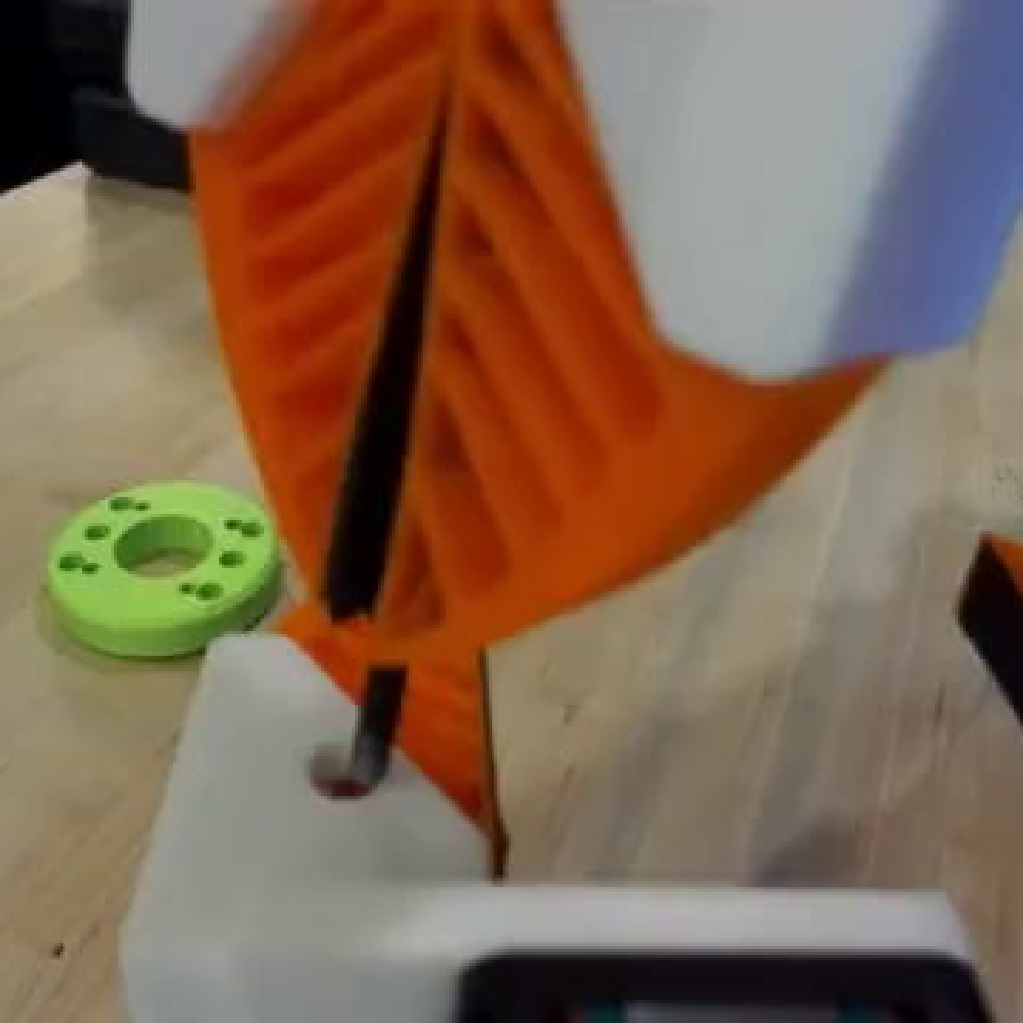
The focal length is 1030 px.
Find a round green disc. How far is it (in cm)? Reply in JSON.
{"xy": [166, 552], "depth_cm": 42.9}
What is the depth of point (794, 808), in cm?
34.9
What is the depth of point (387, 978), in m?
0.083
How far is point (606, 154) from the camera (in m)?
0.089
